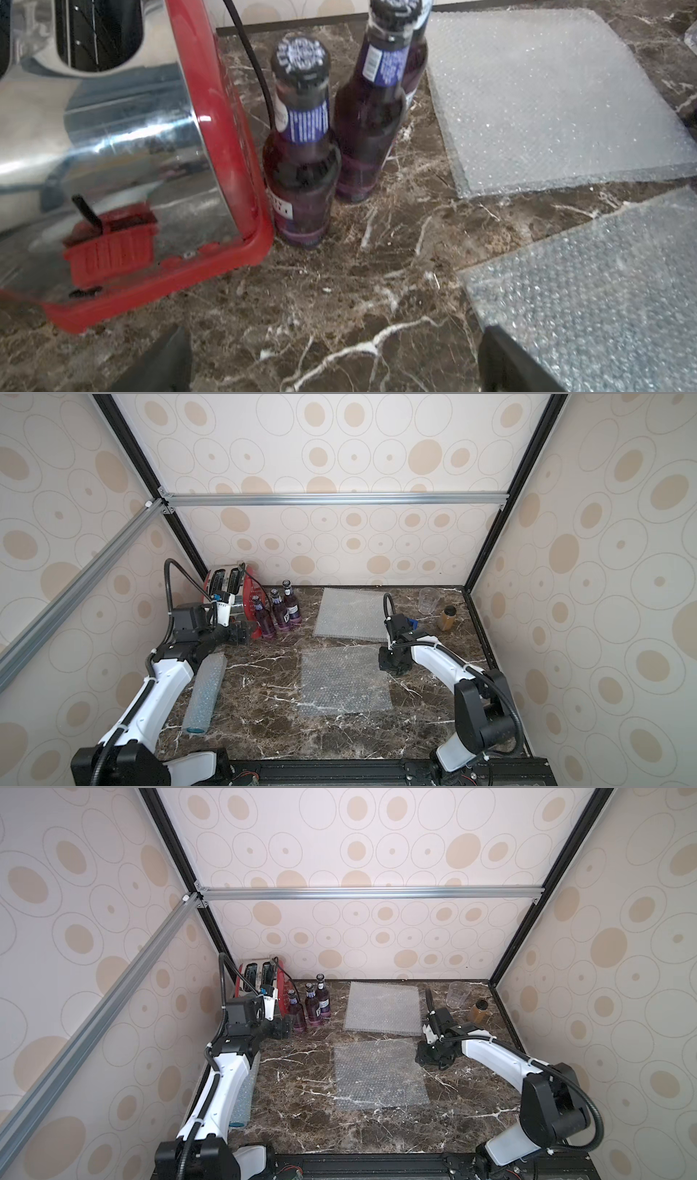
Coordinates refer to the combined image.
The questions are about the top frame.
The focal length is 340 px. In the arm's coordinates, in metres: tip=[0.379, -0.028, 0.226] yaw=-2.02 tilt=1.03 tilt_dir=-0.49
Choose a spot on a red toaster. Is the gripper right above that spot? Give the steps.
Red toaster: at (36, 110)
Where the gripper would land: (318, 366)
Gap right in the image ≈ -0.137 m
Gap up in the image ≈ 0.091 m
Image right, in the arm's axes = (cos(yaw), sin(yaw)) = (cos(-2.02), sin(-2.02)) = (-0.434, -0.901)
Image up, in the arm's axes = (-sin(yaw), cos(yaw)) = (0.901, -0.434)
Move = gap right × image right + gap up × image up = -0.137 × (-0.434, -0.901) + 0.091 × (0.901, -0.434) = (0.141, 0.084) m
Goal = tip + move = (0.379, -0.028) + (0.141, 0.084) = (0.520, 0.056) m
Distance to move = √(0.141² + 0.084²) = 0.164 m
Lined up (within 0.02 m)? 0.164 ≥ 0.02, so no
